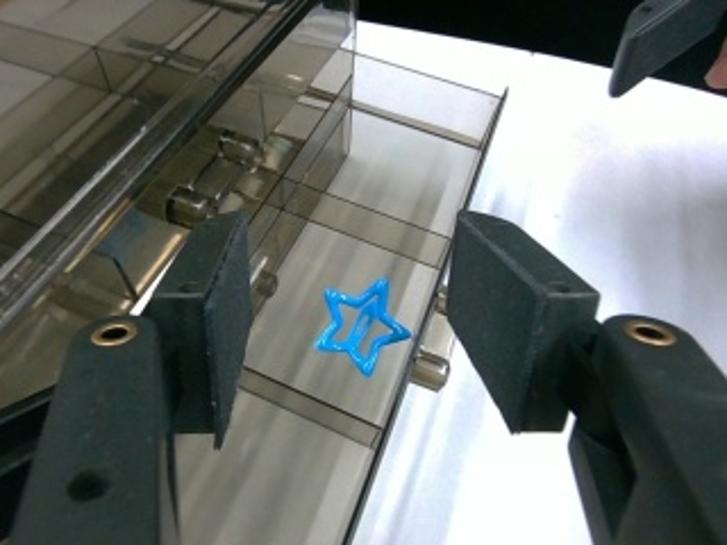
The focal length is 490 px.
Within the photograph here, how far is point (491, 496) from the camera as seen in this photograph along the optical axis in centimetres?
17.5

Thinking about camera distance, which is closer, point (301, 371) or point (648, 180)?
point (301, 371)

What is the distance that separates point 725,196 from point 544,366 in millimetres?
251

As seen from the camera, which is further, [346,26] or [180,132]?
[346,26]

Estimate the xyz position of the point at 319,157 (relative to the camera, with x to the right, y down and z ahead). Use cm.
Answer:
(-2.0, -5.1, 21.8)

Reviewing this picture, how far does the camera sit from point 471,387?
198mm

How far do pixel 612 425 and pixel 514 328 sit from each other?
0.064ft

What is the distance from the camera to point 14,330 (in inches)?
3.46

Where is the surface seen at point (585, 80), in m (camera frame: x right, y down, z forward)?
(0.139, -0.121, 0.325)

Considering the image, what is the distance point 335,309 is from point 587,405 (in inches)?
4.10

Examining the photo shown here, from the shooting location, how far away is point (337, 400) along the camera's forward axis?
0.191 m

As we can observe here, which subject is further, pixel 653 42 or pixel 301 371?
pixel 301 371

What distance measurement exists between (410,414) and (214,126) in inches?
4.90

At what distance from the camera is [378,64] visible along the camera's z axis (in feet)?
0.700

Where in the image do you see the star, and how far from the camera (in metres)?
[362, 330], 0.170 metres

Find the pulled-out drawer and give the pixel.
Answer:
(403, 241)

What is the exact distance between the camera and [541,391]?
0.269 feet

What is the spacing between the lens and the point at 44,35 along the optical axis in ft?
0.545

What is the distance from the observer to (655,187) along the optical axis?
0.886ft
